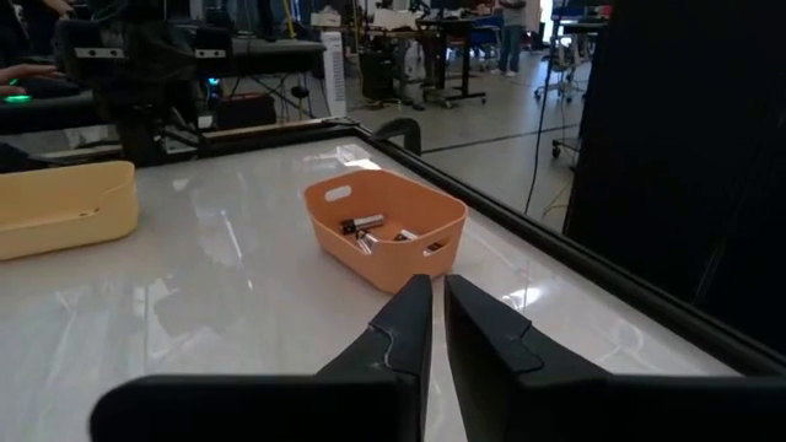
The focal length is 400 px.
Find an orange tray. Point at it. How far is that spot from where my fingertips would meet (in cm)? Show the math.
Where the fingertips would meet: pixel (434, 292), depth ≈ 10.9 cm
Orange tray: pixel (370, 192), depth ≈ 43.2 cm
Forward = object depth − fingertip depth = 43.2 − 10.9 = 32.3 cm
Right of the fingertips ≈ -3.8 cm
Down from the fingertips ≈ -5.3 cm
Straight-line distance = √(forward² + right² + down²) = √(32.3² + (-3.8)² + (-5.3)²) = 33.0 cm
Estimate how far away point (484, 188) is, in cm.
271.8
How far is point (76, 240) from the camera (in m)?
0.405
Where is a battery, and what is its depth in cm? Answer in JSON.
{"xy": [353, 225], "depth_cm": 41.4}
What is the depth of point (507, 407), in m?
0.065
